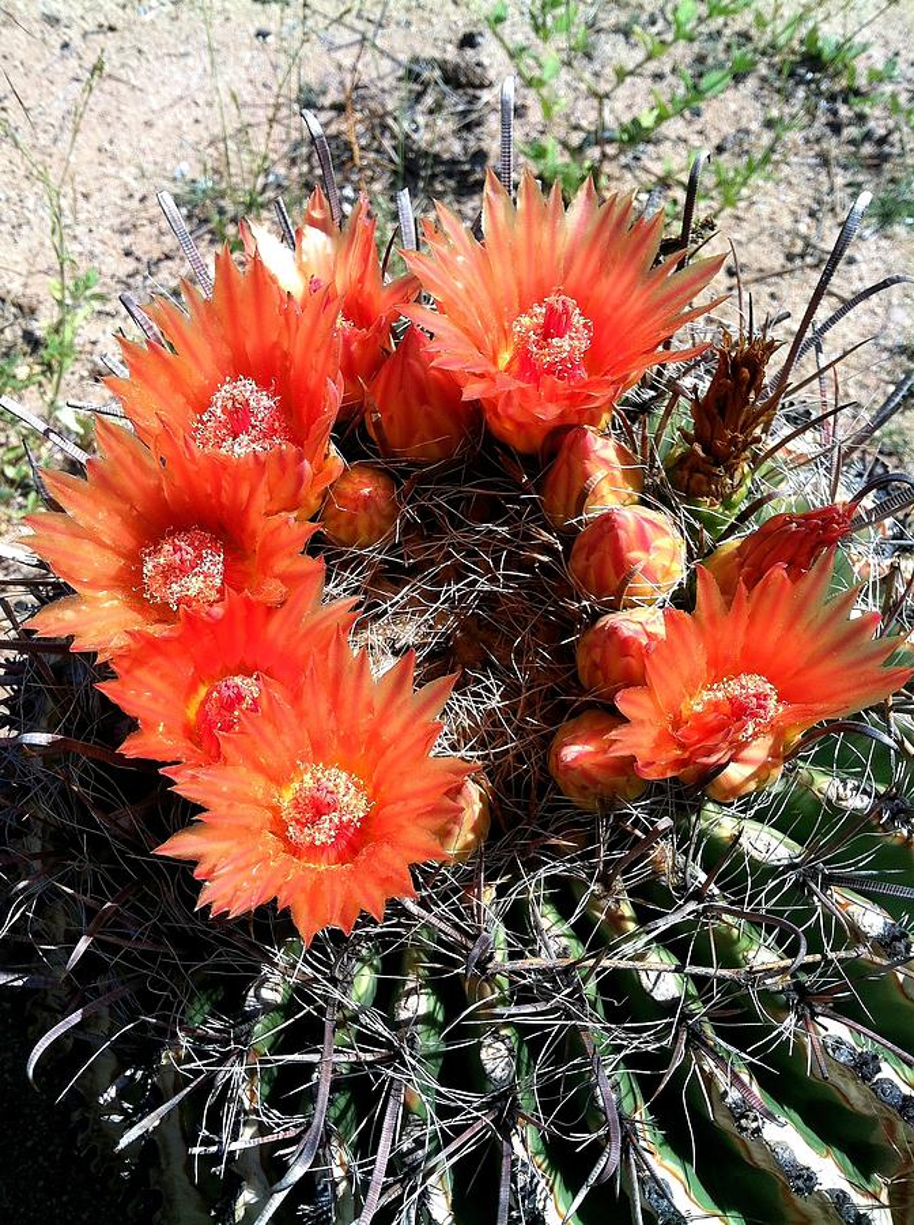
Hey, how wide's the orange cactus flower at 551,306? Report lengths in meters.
0.059 m.
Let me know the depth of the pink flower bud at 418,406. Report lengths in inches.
12.4 in.
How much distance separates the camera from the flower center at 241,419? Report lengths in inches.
12.2 in.
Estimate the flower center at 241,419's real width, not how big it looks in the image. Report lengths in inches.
0.7 in.
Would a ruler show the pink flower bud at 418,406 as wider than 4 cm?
No.
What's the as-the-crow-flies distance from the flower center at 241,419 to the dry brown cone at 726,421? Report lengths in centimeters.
9.2 cm.
